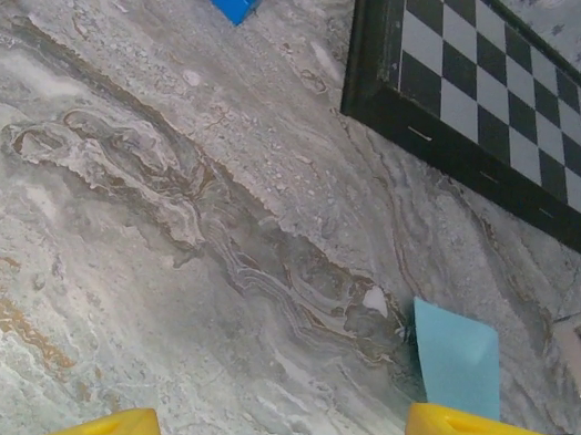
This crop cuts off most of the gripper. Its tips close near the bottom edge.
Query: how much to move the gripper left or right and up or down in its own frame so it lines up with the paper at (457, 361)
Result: 128mm right; 124mm down
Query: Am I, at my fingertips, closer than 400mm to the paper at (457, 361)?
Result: yes
